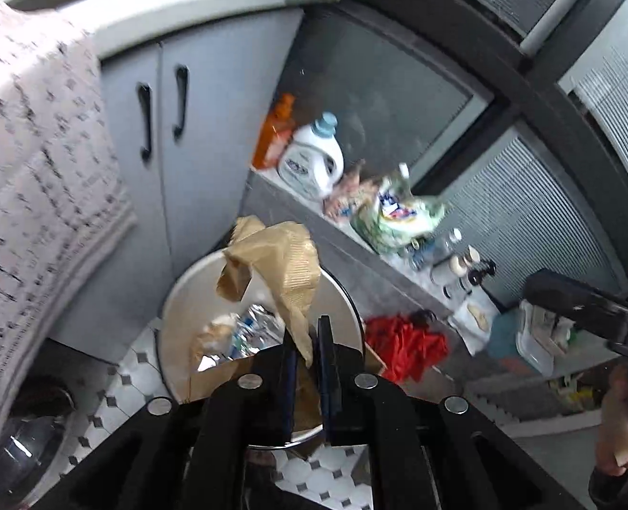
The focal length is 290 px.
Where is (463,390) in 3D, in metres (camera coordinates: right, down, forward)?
(0.712, 0.641, 1.150)

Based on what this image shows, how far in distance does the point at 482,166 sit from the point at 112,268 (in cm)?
84.0

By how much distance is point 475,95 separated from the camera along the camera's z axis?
20.16 inches

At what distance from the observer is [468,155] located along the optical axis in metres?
0.62

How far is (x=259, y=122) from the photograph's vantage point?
64.0 cm

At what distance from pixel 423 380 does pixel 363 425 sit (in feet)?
4.07

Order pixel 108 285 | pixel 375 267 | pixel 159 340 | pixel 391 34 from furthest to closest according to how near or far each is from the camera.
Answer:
pixel 375 267, pixel 391 34, pixel 108 285, pixel 159 340

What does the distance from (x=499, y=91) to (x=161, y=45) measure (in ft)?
2.05

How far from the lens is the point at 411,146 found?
69.2 centimetres

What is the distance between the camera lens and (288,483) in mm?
783

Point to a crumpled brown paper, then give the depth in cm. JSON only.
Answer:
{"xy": [279, 266], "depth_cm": 10.8}

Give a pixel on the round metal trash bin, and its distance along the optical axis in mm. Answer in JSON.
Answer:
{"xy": [177, 290], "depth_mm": 297}

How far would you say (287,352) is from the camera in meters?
0.10

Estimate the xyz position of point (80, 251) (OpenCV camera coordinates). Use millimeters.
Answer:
(-292, -4, 282)

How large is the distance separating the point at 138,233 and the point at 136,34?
14.03 inches

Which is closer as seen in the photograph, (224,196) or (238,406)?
(238,406)

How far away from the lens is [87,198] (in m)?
0.25

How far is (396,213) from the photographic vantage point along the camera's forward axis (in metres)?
0.73

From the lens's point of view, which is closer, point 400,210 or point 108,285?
point 108,285
